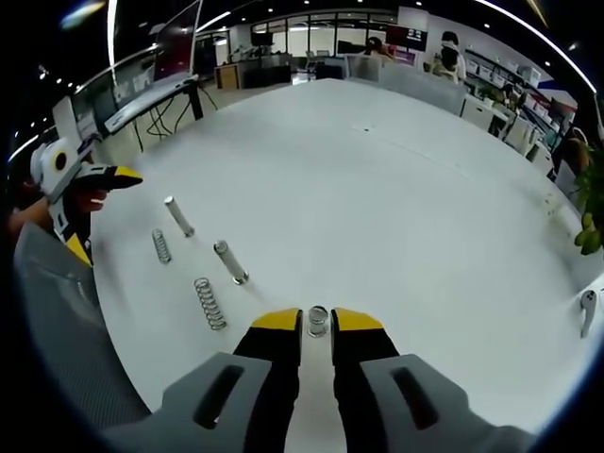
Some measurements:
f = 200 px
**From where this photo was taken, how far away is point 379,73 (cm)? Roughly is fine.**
77

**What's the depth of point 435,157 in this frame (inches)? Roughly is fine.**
14

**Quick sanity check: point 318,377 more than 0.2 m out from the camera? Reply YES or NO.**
NO

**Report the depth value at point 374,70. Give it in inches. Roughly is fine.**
32

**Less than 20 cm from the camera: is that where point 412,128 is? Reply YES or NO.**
NO

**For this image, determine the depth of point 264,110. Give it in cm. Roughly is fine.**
51

